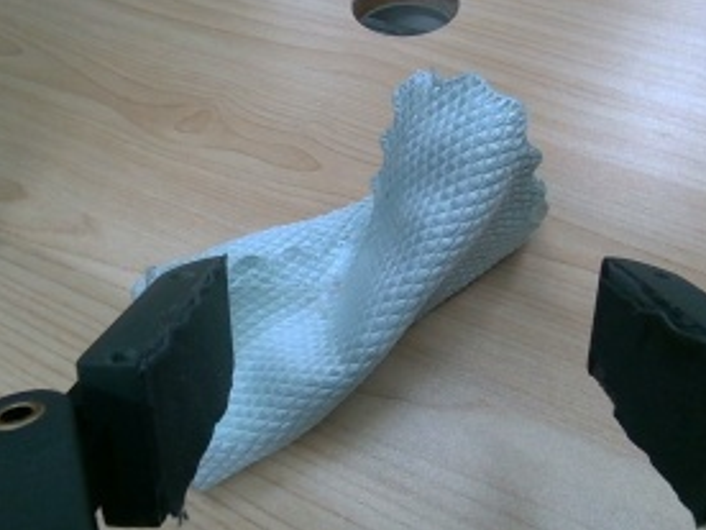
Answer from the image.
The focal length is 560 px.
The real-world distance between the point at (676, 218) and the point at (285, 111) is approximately 0.147 m.
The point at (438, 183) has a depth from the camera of 0.132 m.
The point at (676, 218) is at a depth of 0.181 m.
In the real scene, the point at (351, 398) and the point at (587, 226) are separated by 0.097 m, point to point.
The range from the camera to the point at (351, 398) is 0.158 m.
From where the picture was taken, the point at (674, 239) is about 0.177 m away.
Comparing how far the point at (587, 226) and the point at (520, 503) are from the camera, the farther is the point at (587, 226).
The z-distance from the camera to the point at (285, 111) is 0.221 m.
